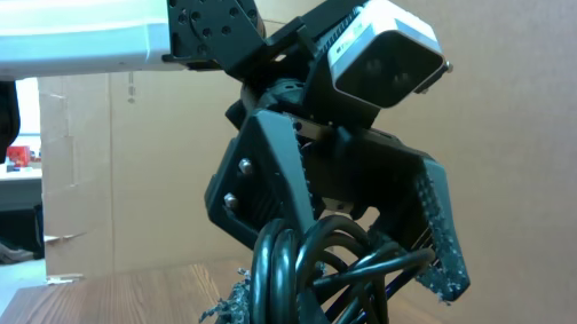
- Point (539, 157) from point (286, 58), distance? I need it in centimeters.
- about 48.7 centimeters
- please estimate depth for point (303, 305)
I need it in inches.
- about 3.1 inches
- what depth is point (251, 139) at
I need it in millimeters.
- about 172 millimeters
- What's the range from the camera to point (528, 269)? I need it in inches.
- about 22.9 inches
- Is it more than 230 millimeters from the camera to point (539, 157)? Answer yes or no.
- yes
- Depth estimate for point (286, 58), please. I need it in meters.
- about 0.284 meters
